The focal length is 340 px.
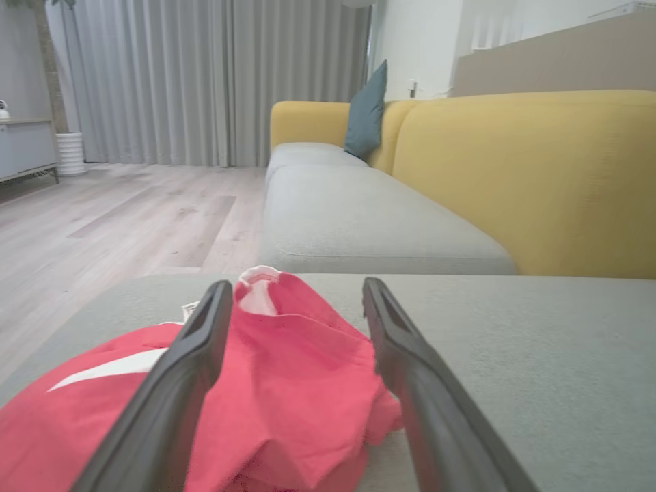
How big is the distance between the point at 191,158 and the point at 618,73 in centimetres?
353.6

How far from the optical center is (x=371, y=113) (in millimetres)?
1867

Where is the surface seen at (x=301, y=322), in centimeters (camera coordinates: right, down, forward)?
(-1.8, 5.4, 23.0)

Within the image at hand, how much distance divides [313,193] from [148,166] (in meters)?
3.164

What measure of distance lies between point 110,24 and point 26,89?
1085 millimetres

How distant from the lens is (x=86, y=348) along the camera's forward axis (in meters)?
0.320

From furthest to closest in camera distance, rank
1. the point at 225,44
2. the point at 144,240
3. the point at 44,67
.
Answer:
the point at 225,44
the point at 44,67
the point at 144,240

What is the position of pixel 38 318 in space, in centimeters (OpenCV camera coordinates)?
(-87.6, 21.7, 90.5)

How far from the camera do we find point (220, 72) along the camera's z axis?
3331 millimetres

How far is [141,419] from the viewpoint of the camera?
0.184ft

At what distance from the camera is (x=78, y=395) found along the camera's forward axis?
16.0cm

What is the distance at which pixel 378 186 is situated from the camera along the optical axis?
119.6cm

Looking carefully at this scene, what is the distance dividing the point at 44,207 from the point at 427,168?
2221 millimetres

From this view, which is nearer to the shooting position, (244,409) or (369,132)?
(244,409)

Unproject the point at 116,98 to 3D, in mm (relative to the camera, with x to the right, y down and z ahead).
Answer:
(-2189, -1545, 3287)

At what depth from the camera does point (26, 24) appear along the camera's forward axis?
248.4 cm

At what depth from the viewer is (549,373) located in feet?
1.060

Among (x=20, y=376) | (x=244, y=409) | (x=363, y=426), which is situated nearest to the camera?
(x=244, y=409)

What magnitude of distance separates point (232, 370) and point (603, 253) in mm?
781

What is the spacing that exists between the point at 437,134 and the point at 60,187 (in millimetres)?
2691

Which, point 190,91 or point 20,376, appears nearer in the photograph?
point 20,376

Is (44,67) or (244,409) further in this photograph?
(44,67)

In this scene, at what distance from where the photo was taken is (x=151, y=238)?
1548 millimetres
